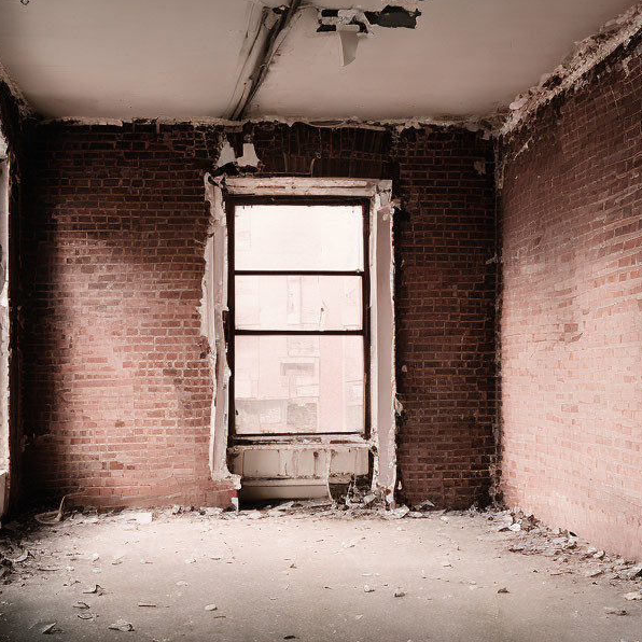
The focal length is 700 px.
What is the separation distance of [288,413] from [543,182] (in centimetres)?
263

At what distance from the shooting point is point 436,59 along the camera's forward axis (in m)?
4.42

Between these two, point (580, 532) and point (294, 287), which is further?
point (294, 287)

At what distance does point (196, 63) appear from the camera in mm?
4384

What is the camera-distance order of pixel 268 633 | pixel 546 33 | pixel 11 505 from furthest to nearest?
pixel 11 505 → pixel 546 33 → pixel 268 633

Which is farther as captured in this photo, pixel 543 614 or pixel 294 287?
pixel 294 287

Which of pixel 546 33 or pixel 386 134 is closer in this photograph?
pixel 546 33

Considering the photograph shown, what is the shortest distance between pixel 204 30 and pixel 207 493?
340 centimetres

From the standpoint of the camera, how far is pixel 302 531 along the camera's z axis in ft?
16.2

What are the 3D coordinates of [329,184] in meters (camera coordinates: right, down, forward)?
(0.06, -1.10, 5.64)

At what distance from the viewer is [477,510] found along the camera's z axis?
556 centimetres

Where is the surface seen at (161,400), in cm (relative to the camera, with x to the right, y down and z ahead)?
(-125, 62, 544)

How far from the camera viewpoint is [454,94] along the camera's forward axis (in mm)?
5063

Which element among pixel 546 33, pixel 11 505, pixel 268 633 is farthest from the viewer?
pixel 11 505

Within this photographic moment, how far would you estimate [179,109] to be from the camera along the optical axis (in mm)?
5258

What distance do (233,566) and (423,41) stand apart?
3.30 meters

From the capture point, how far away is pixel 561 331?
4.75 meters

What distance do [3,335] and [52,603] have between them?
2.09 m

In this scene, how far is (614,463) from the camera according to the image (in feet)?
13.7

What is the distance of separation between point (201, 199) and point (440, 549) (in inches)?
123

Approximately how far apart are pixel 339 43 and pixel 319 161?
1.45m

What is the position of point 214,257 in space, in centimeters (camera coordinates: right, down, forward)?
(-84, -50, 550)

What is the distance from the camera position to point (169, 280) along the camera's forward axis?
5.46 meters
